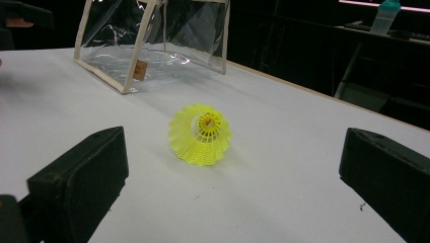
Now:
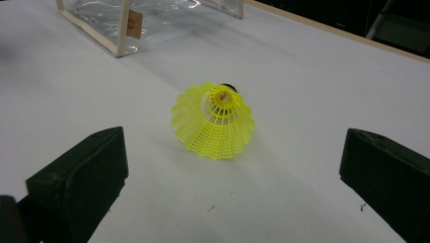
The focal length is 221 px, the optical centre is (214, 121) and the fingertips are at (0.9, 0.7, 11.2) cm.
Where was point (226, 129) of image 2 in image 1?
[210, 145]
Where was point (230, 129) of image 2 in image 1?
[213, 145]
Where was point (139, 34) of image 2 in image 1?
[143, 78]
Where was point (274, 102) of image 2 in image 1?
[248, 130]
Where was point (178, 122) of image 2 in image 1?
[173, 135]
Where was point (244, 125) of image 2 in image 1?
[224, 138]
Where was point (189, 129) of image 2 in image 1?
[181, 142]
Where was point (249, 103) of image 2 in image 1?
[229, 128]
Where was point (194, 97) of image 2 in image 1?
[186, 118]
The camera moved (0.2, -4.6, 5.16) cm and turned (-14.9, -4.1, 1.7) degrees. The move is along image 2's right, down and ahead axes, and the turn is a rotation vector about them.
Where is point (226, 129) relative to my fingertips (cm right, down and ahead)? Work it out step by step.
Same point in image 1: (210, 145)
Lens distortion: small
Corrected for the turn = (210, 145) rotated by (14.9, 4.1, -1.7) degrees = (226, 87)
Shift in y = 87 − 129 = -42 px
Pixels from centre = 87 − 121 = -34 px
Depth = (focal length × move down − pixels from centre × move ahead) / shift = (221 × (-4.6) − (-34) × 5.16) / (-42) = (-1016.6 − (-175.44)) / (-42) = -841.16 / (-42) = 20.0 cm
Right of the camera = (x − centre x) × depth / focal length = (226 − 214) × 20.0 / 221 = 1.1 cm
Down from the camera = (y − centre y) × depth / focal length = (129 − 121) × 20.0 / 221 = 0.7 cm
Offset = (right, down, depth) − fingertips = (1.1, 0.7, 20.0) − (0.9, 0.7, 11.2) = (0.2, 0.0, 8.8) cm
Would the fingertips close on that exact spot? no
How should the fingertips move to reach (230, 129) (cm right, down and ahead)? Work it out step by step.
Same point in image 1: (213, 145)
Lens distortion: small
Corrected for the turn = (213, 145) rotated by (14.9, 4.1, -1.7) degrees = (229, 87)
Shift in y = 87 − 129 = -42 px
Pixels from centre = 87 − 121 = -34 px
Depth = (focal length × move down − pixels from centre × move ahead) / shift = (221 × (-4.6) − (-34) × 5.16) / (-42) = (-1016.6 − (-175.44)) / (-42) = -841.16 / (-42) = 20.0 cm
Right of the camera = (x − centre x) × depth / focal length = (230 − 214) × 20.0 / 221 = 1.4 cm
Down from the camera = (y − centre y) × depth / focal length = (129 − 121) × 20.0 / 221 = 0.7 cm
Offset = (right, down, depth) − fingertips = (1.4, 0.7, 20.0) − (0.9, 0.7, 11.2) = (0.5, 0.0, 8.8) cm
Would the fingertips close on that exact spot? no
